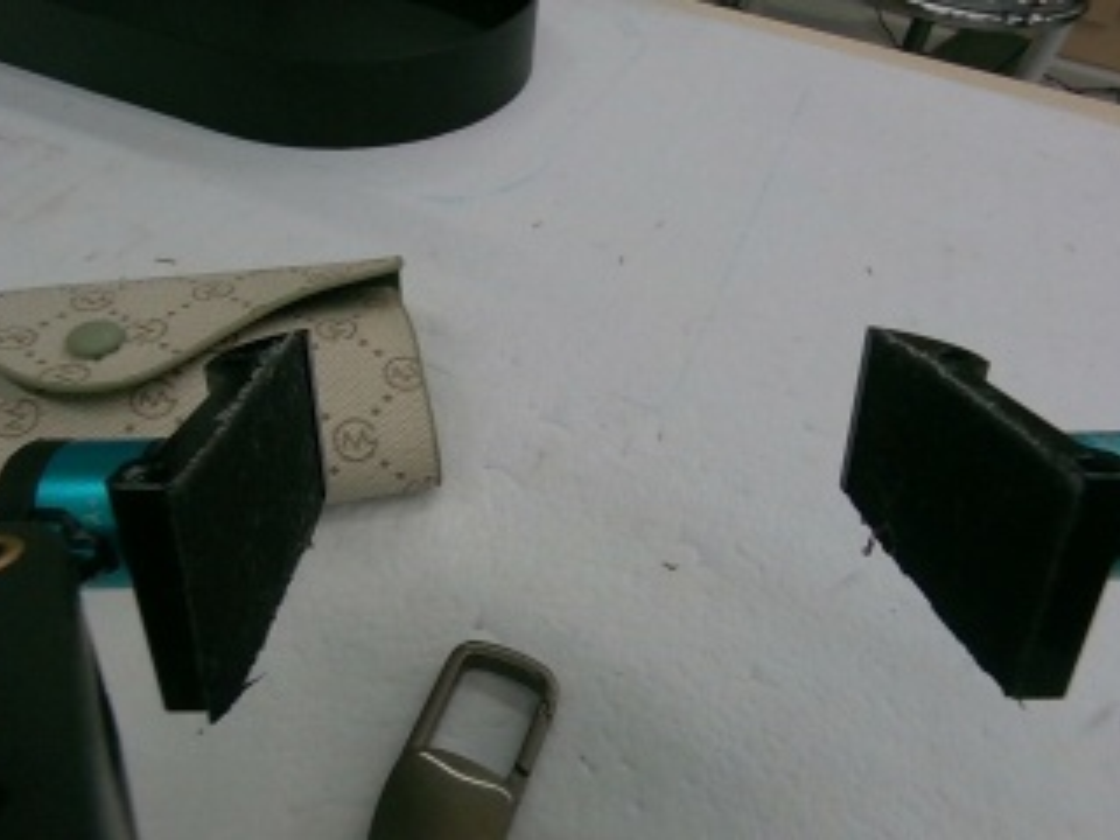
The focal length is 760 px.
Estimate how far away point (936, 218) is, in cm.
25.7
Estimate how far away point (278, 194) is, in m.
0.23
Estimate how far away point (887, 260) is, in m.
0.24
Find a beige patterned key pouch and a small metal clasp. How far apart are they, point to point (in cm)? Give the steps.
Beige patterned key pouch: at (68, 362), depth ≈ 14.0 cm
Small metal clasp: at (449, 799), depth ≈ 11.7 cm
Offset across the image ≈ 10.1 cm
Depth offset = 14.0 - 11.7 = 2.3 cm
Straight-line distance = sqrt(offset across the image^2 + depth offset^2) = sqrt(10.1^2 + 2.3^2) = 10.4 cm
